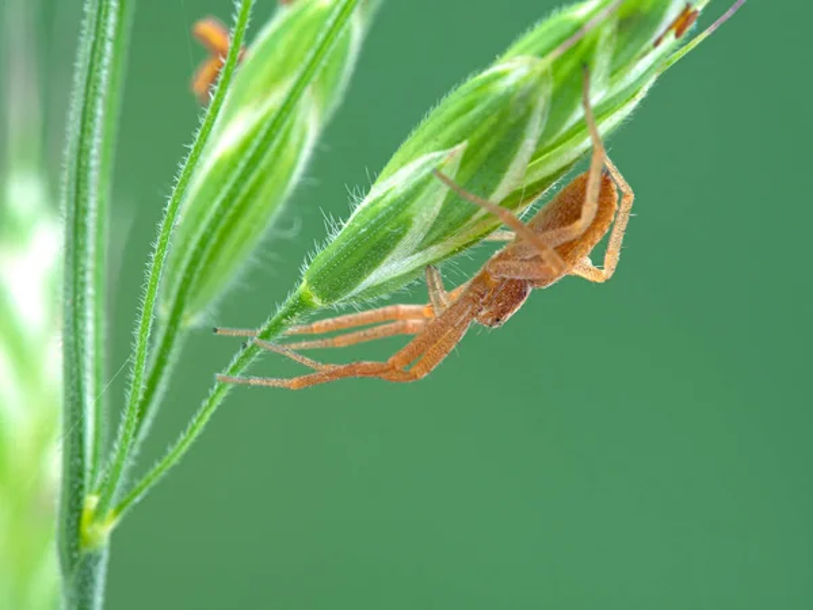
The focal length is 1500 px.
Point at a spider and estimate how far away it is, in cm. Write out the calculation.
Location: (488, 289)
Edges: (228, 382), (630, 191)
Size in pixels = √((630 − 228)² + (382 − 191)²) = 445 px
Real size ≈ 1.5 cm
Distance from the camera = focal length × real size ÷ size in pixels = 1500 × 1.5 ÷ 445 = 5.1 cm
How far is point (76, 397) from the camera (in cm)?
4.1
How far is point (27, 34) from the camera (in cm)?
5.0
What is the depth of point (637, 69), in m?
0.04
